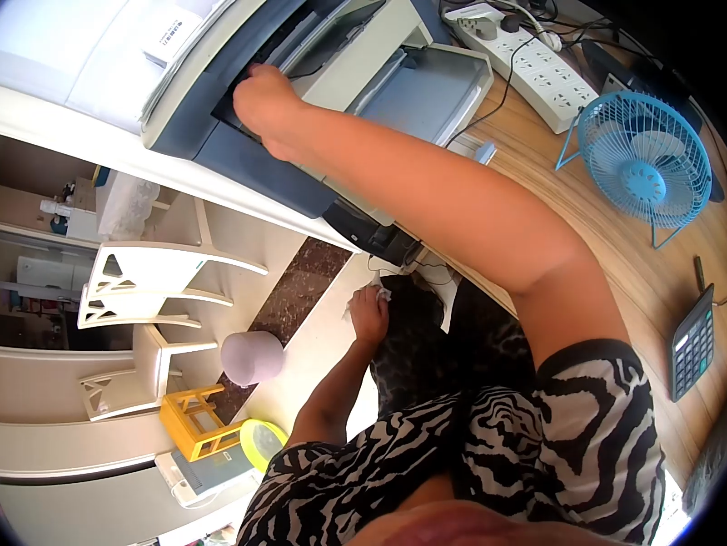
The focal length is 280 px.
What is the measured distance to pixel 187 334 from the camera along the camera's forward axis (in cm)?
185.9

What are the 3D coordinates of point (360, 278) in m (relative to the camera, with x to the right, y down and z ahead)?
(-0.011, 0.023, 1.236)

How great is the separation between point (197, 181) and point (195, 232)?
0.81 meters

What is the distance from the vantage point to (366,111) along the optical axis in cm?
37.4

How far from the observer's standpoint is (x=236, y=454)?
135.9cm

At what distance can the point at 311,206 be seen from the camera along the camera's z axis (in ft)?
1.27

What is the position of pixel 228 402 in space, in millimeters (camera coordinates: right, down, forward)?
(-865, 855, 1538)

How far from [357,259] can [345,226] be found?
0.49 metres

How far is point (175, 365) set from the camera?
6.181ft

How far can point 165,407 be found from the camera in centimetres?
116.3

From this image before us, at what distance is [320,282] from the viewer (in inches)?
51.87

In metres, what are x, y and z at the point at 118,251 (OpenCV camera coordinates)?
(-1.452, -0.113, 1.189)

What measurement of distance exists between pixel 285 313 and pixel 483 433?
50.73 inches

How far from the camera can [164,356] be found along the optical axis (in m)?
1.25

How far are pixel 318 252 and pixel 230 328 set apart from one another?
780mm

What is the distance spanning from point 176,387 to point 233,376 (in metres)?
1.02

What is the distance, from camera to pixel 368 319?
604 mm
